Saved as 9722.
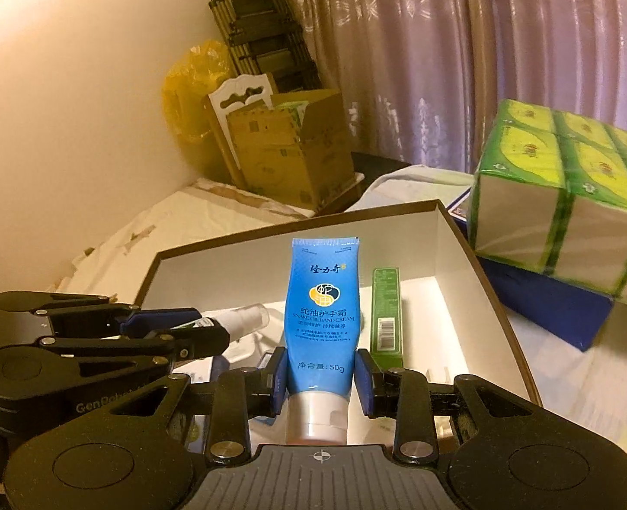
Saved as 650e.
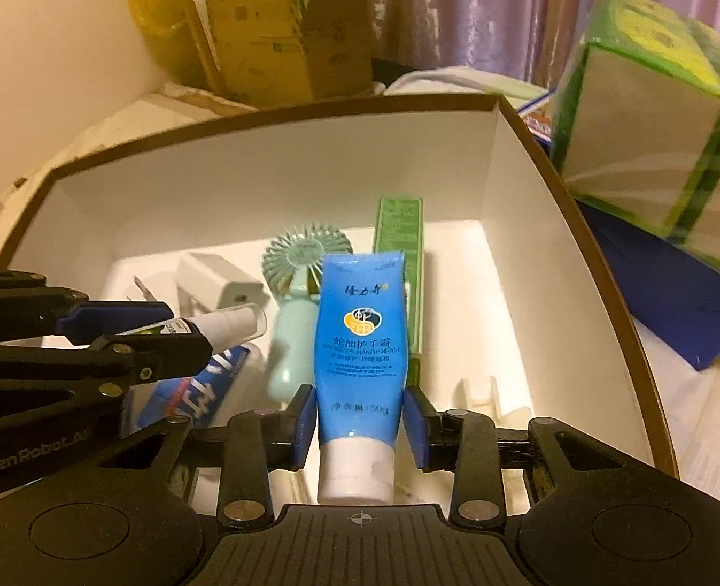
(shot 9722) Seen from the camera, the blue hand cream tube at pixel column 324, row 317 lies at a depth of 15.5 cm.
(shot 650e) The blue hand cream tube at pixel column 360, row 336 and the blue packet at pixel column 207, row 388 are 11.3 cm apart.
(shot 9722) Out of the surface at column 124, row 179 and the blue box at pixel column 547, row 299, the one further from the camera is the surface at column 124, row 179.
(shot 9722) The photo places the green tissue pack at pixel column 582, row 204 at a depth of 19.2 cm.
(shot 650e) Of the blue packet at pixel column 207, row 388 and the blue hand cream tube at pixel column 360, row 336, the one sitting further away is the blue packet.
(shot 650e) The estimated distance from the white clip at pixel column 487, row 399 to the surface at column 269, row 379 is 13.2 cm.
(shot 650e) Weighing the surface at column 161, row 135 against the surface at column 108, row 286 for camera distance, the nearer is the surface at column 161, row 135.
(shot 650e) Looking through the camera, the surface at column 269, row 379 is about 23.1 cm away.
